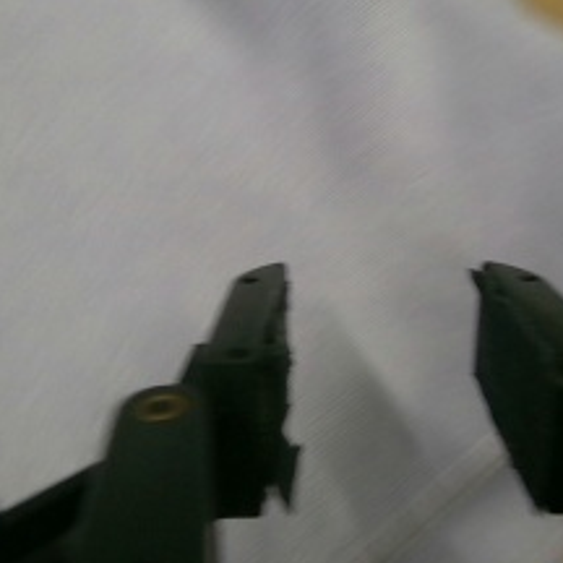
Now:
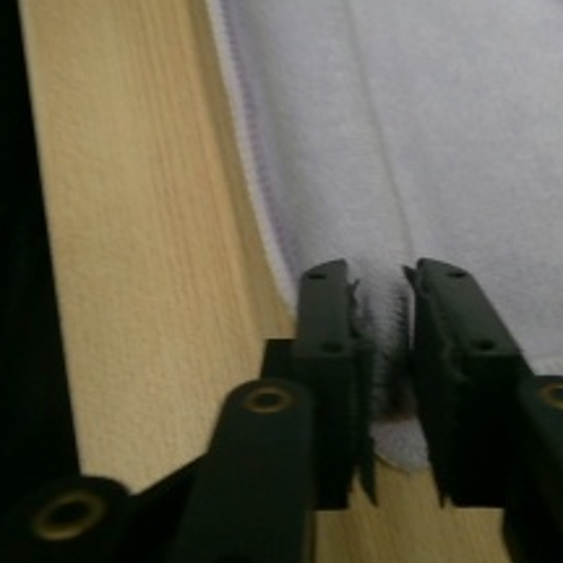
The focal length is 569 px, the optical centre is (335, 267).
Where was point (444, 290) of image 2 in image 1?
on the gripper
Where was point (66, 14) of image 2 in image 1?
out of view
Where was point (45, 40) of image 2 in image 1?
out of view
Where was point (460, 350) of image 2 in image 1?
on the gripper
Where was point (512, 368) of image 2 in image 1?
on the gripper
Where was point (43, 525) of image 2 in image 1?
on the gripper
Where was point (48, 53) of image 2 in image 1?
out of view
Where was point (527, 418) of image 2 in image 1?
on the gripper
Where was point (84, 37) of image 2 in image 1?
out of view
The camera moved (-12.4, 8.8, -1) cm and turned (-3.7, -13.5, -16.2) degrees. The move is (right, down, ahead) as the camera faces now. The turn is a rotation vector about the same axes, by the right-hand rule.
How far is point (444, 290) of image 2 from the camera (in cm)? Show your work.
Match in image 1: it moves with the camera, so can't triangulate
Estimated depth ≈ 9.2 cm
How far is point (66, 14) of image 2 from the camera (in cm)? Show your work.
Match in image 1: out of view, so can't triangulate
Estimated depth ≈ 16.7 cm
